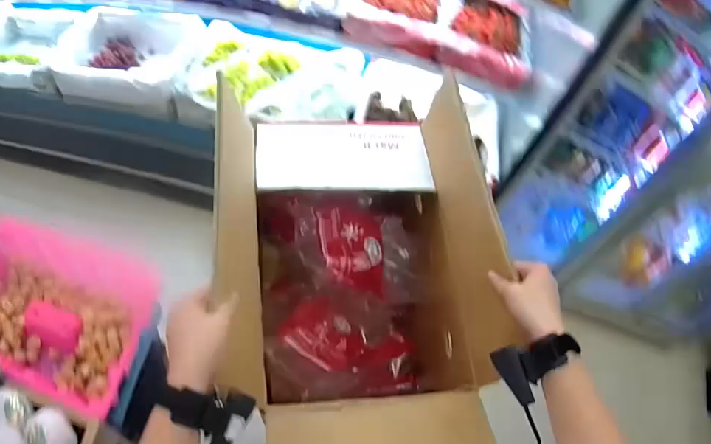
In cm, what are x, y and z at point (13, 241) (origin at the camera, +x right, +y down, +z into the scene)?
(-71.0, 1.4, 75.0)

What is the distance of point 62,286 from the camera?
77.6 cm

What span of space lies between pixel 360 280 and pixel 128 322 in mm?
440

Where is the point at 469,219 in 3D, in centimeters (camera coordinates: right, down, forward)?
(15.9, -0.6, 61.9)

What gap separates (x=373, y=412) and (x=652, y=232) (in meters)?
1.626

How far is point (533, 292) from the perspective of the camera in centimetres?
46.5

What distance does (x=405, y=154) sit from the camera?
2.496ft

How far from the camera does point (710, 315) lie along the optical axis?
171.0 cm

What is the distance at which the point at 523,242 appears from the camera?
1764 mm

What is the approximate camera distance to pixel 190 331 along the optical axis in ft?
1.355

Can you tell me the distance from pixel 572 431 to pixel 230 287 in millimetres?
383

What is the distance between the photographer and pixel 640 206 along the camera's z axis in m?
1.501

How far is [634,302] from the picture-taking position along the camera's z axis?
1.829m

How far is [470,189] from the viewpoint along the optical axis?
604 millimetres

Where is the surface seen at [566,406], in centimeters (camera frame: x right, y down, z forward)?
(21.0, 17.2, 38.1)

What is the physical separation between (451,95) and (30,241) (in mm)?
857

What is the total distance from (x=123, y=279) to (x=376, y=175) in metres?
0.510

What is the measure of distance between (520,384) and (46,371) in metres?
0.844
